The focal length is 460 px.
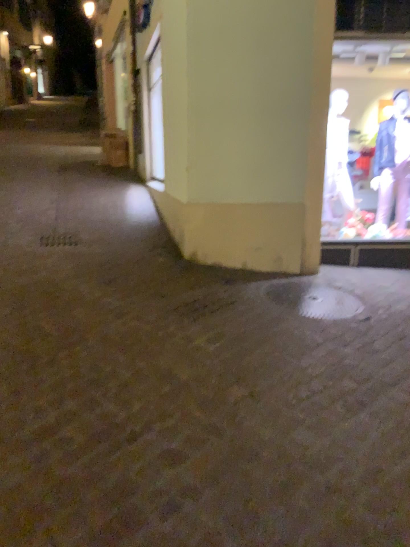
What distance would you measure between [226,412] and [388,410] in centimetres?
77

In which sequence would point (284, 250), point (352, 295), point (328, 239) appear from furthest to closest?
point (328, 239), point (284, 250), point (352, 295)

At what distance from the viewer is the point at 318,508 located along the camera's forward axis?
1583mm

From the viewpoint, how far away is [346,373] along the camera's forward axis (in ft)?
7.98

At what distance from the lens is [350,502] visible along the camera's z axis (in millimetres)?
1617

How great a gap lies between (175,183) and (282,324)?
2.08m

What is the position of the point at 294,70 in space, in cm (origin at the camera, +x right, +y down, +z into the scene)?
(74, -161, 374)

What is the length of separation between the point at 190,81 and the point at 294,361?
2.49 metres

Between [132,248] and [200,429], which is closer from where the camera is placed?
[200,429]

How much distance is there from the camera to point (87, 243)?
443 cm

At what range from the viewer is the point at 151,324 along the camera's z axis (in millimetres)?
2873

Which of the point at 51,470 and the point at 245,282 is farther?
the point at 245,282

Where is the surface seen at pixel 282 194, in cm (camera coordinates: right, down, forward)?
(68, -64, 398)

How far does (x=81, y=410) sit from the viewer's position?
203cm

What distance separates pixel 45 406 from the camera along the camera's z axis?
6.73 ft

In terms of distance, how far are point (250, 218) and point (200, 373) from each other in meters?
1.95

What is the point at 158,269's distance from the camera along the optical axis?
12.6ft

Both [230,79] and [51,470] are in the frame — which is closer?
[51,470]

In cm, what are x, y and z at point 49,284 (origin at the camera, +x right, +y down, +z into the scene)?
(-115, 12, 340)

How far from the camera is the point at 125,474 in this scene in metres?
1.69

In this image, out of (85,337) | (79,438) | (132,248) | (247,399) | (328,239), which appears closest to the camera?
(79,438)

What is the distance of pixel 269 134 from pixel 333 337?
1.87 metres

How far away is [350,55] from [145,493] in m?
4.12
